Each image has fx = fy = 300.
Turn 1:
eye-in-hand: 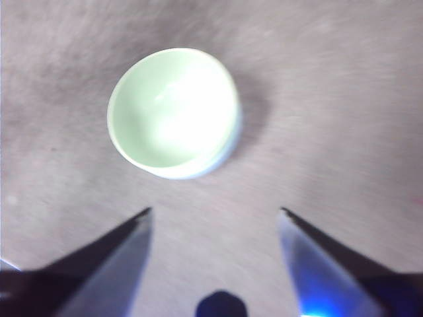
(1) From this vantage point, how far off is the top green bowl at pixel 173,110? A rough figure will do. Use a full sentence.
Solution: Looking through the camera, the top green bowl at pixel 173,110 is about 386 millimetres away.
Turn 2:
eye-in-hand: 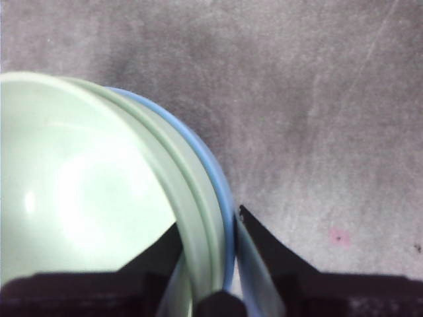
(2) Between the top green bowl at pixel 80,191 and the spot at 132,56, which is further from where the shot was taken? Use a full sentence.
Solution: Comparing the spot at 132,56 with the top green bowl at pixel 80,191, the object at greater depth is the spot at 132,56.
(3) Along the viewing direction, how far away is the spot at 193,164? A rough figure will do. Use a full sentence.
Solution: In camera coordinates, the spot at 193,164 has a depth of 104 millimetres.
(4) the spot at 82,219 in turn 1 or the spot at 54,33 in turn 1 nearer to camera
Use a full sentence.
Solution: Between the spot at 82,219 in turn 1 and the spot at 54,33 in turn 1, the one that comes first in depth is the spot at 82,219 in turn 1.
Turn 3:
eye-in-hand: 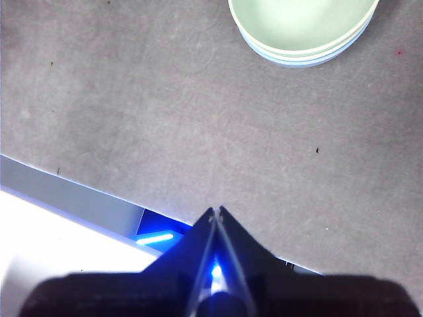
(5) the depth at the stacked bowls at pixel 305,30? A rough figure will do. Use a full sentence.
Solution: The camera is separated from the stacked bowls at pixel 305,30 by 340 millimetres.
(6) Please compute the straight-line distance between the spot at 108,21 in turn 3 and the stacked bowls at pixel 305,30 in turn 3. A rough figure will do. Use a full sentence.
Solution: Measured in 3D, the distance from the spot at 108,21 in turn 3 to the stacked bowls at pixel 305,30 in turn 3 is 266 millimetres.
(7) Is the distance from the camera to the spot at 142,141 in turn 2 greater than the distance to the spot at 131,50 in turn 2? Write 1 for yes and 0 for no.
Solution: 0
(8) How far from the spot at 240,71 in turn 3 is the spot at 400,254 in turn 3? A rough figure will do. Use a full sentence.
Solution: The spot at 240,71 in turn 3 lies at a distance from the spot at 400,254 in turn 3 of about 265 millimetres.
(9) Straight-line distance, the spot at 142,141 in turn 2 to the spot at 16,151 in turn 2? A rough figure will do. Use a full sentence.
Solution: From the spot at 142,141 in turn 2 to the spot at 16,151 in turn 2 it is 88 millimetres.
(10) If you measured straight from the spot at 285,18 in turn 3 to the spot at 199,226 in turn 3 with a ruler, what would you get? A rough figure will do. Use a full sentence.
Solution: The estimated distance from the spot at 199,226 in turn 3 to the spot at 285,18 in turn 3 is 314 millimetres.
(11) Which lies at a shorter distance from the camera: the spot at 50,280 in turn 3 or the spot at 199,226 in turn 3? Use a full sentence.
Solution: Of the spot at 50,280 in turn 3 and the spot at 199,226 in turn 3, the one in front from the camera's view is the spot at 50,280 in turn 3.
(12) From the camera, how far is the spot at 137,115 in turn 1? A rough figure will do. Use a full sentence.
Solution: The z-distance from the camera to the spot at 137,115 in turn 1 is 360 millimetres.
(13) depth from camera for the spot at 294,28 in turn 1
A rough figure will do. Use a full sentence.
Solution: In camera coordinates, the spot at 294,28 in turn 1 has a depth of 409 millimetres.
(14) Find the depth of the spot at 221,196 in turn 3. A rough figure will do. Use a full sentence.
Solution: The camera depth at the spot at 221,196 in turn 3 is 360 millimetres.
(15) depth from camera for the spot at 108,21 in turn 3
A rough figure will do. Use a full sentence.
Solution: By my estimate, the spot at 108,21 in turn 3 is 417 millimetres from the camera.
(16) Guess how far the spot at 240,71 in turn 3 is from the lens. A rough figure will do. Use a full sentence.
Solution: Seen from the camera, the spot at 240,71 in turn 3 lies at a depth of 364 millimetres.
